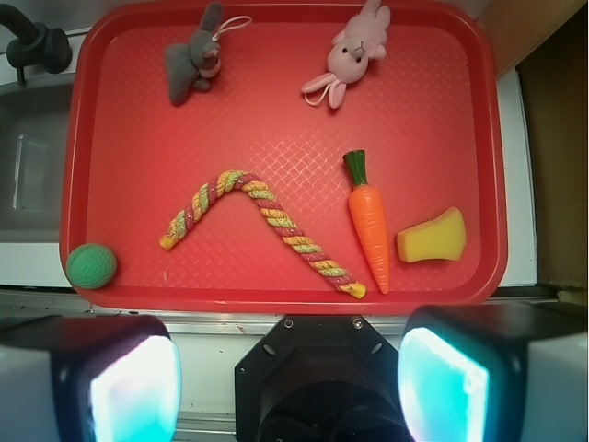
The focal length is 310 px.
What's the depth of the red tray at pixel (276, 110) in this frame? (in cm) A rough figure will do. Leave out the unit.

30

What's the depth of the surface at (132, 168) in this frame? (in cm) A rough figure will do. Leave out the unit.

30

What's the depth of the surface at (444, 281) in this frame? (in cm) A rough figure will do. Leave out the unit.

29

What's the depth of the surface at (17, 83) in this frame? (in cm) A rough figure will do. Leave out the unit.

31

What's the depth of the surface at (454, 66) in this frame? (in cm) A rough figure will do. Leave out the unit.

30

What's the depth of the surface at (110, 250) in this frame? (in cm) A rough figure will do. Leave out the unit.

29

